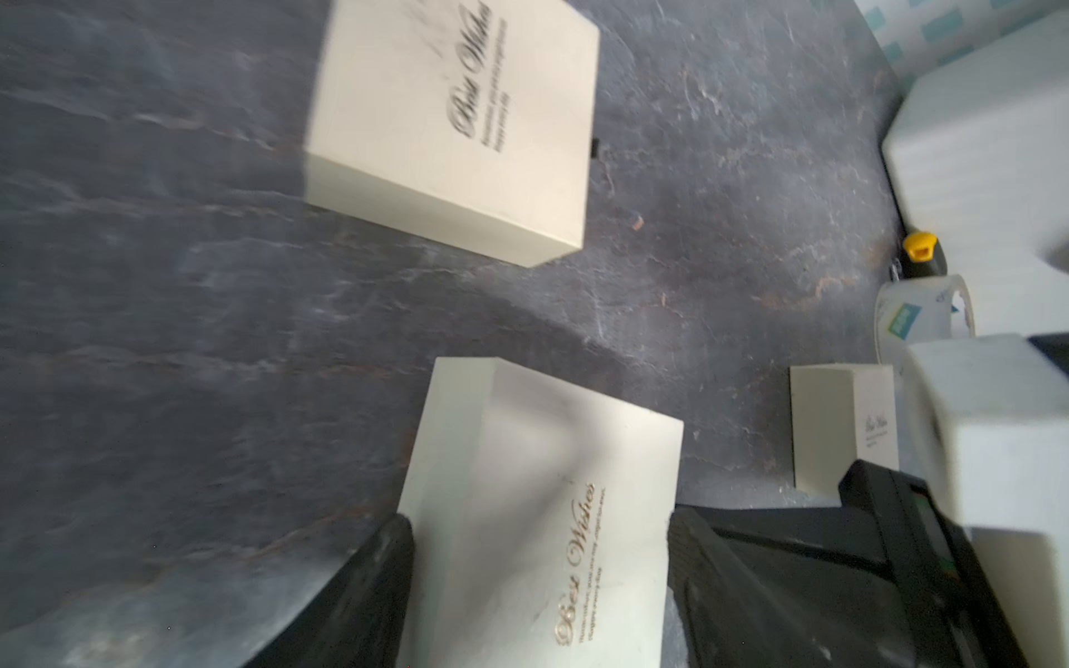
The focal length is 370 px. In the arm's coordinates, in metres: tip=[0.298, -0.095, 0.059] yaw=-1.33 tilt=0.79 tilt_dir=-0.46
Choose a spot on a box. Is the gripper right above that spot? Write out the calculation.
Box: pixel (521, 463)
Spot straight below the gripper: (534, 532)
Error right in the picture ≈ -0.004 m
Error up in the picture ≈ 0.017 m
Picture right, in the arm's axes = (cos(yaw), sin(yaw)) = (cos(-1.33), sin(-1.33)) = (0.238, -0.971)
Picture up, in the arm's axes = (-sin(yaw), cos(yaw)) = (0.971, 0.238)
Move = error right × picture right + error up × picture up = -0.004 × (0.238, -0.971) + 0.017 × (0.971, 0.238) = (0.016, 0.008) m
New position = tip + move = (0.298, -0.095) + (0.016, 0.008) = (0.314, -0.087) m
Length of the move = √(0.016² + 0.008²) = 0.018 m
Lined up (within 0.02 m)? 0.018 < 0.02, so yes
